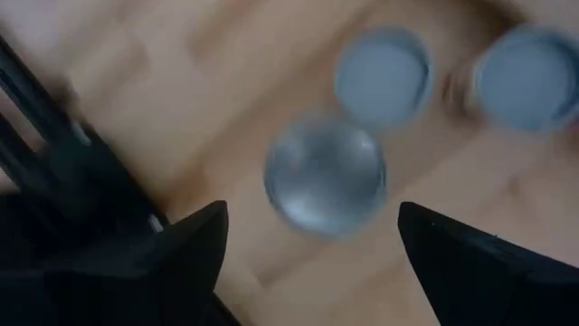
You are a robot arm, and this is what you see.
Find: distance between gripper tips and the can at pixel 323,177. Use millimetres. Estimated at 50 mm.
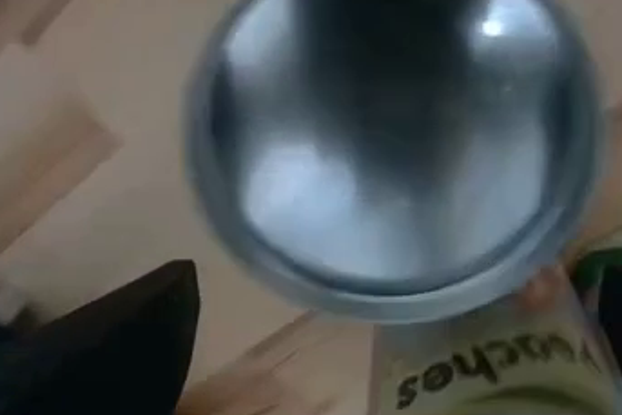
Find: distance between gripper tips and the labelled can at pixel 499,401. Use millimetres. Estimated at 37 mm.
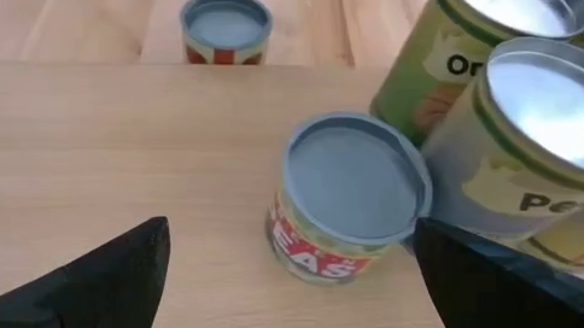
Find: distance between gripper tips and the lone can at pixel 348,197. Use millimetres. Estimated at 59 mm.
